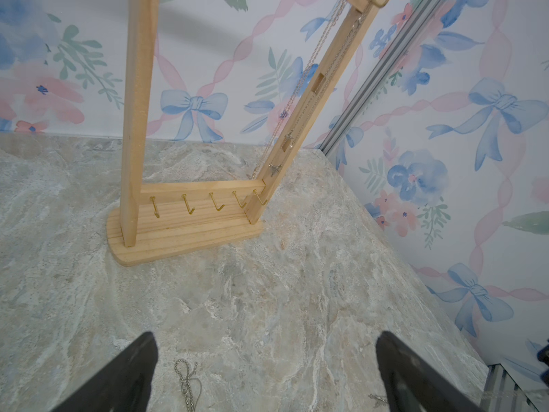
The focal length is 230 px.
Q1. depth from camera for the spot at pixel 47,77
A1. 334 mm.

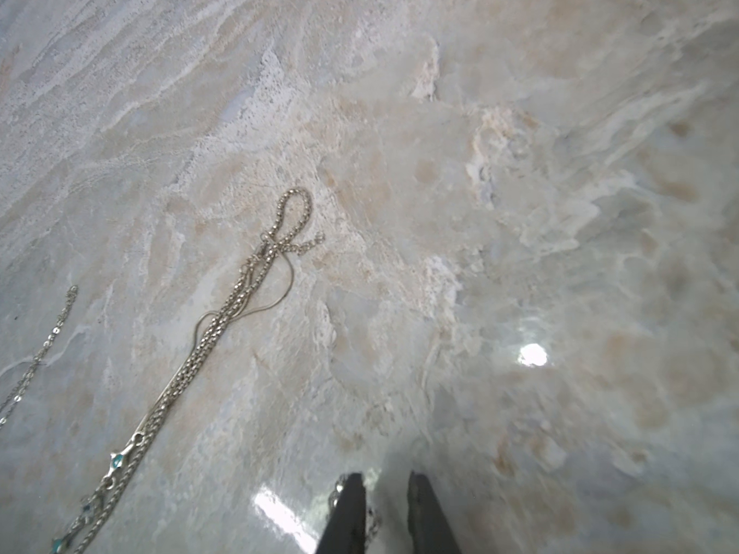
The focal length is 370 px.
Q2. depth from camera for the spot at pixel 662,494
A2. 79 mm.

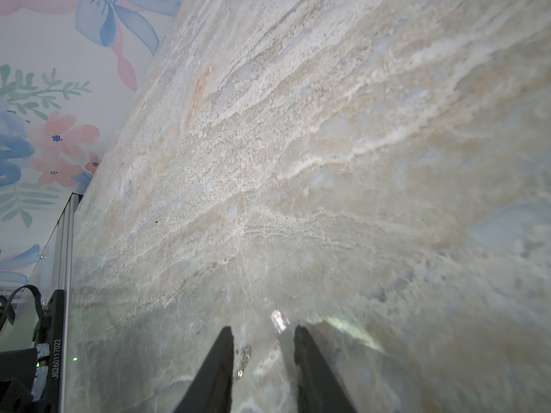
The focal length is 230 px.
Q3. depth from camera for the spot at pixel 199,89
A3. 222 mm.

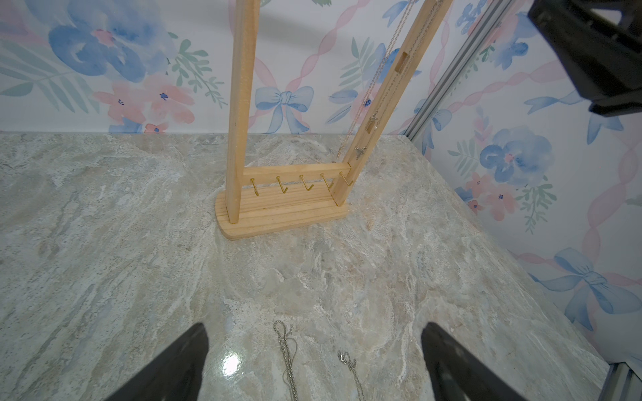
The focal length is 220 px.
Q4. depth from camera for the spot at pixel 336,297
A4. 353 mm.

